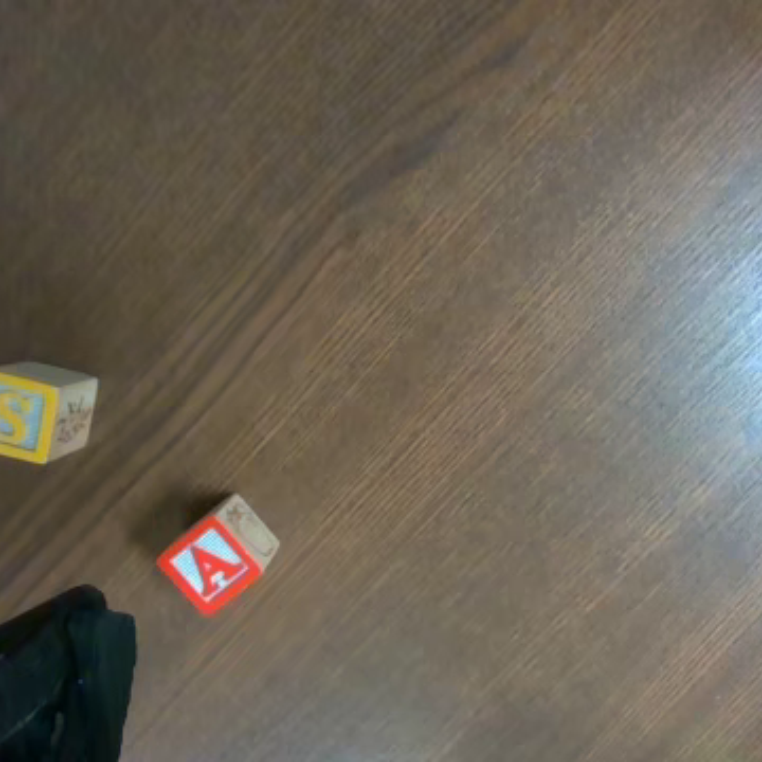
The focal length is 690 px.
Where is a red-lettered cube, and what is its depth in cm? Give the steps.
Location: (214, 561)
Edges: (182, 589), (261, 523)
Span in pixels = sqrt((261 - 182)**2 + (589 - 523)**2) = 103 px
Actual span ~ 3.9 cm
Distance from the camera = focal length * actual span / span in pixels = 690 * 3.9 / 103 = 26.1 cm
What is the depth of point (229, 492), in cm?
29.0
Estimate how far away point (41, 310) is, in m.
0.28
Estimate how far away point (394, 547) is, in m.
0.29
